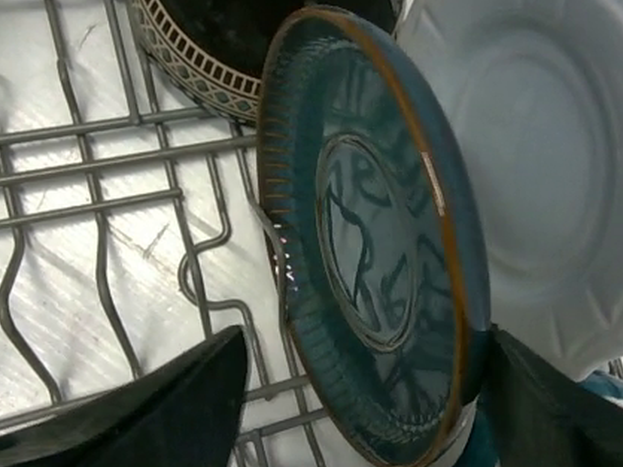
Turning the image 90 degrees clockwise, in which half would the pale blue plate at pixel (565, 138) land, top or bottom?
Bottom.
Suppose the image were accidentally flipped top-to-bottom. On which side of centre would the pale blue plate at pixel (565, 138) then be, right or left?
Right.
